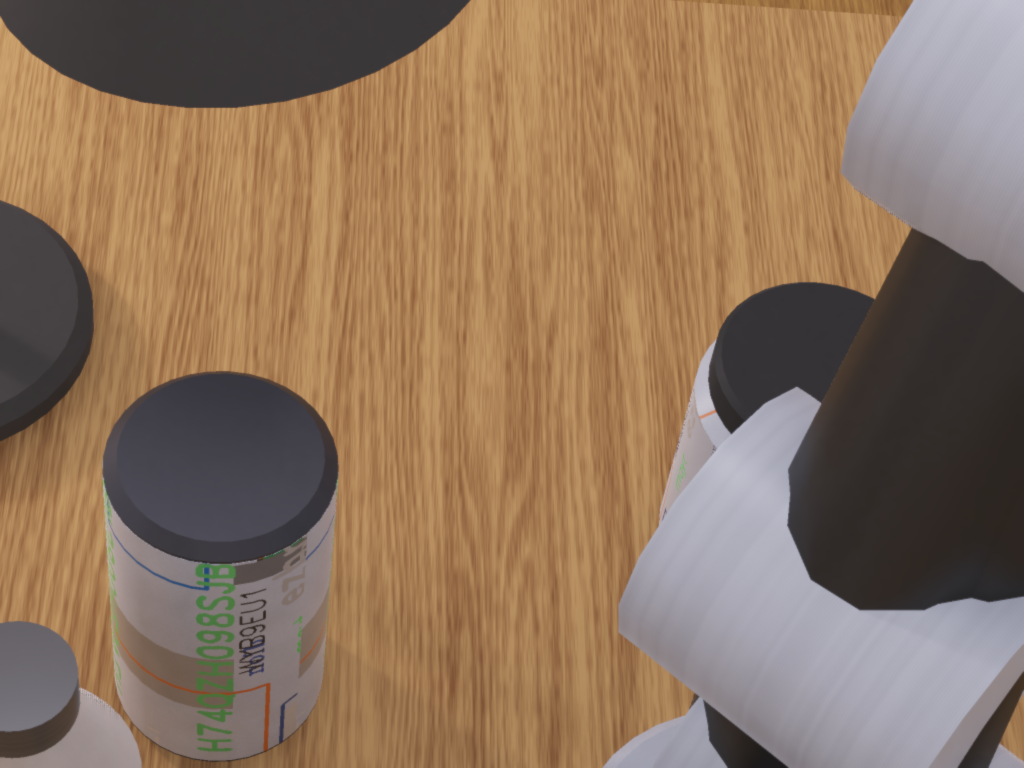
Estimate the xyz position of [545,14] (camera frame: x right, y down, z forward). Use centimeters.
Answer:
(1.4, -15.1, 95.3)

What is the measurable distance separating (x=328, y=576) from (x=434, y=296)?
18.9 cm

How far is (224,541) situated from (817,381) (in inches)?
7.75

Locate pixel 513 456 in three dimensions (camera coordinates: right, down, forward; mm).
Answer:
(1, 25, 816)

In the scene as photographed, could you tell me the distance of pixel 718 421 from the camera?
728 millimetres

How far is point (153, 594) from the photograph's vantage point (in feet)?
2.161

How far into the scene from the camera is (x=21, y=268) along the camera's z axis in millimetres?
821

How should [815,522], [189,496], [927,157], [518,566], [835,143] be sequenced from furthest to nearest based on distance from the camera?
[835,143], [518,566], [189,496], [815,522], [927,157]

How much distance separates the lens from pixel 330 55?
23.92 inches

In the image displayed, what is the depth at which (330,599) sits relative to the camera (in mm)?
772

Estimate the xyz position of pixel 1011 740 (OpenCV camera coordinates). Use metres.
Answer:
(0.164, 0.117, 0.766)

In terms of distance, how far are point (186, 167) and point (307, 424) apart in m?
0.246

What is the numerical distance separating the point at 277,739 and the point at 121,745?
14.4cm

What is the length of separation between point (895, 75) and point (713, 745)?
0.675 feet

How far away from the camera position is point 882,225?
0.901m

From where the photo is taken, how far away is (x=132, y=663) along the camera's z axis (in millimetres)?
701

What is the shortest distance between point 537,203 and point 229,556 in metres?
0.290

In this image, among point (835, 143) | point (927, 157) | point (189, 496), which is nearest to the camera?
point (927, 157)

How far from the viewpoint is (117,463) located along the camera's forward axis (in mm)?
649

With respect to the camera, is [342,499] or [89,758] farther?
[342,499]

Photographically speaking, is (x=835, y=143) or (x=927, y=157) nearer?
(x=927, y=157)

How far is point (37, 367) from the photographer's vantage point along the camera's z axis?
79.5cm
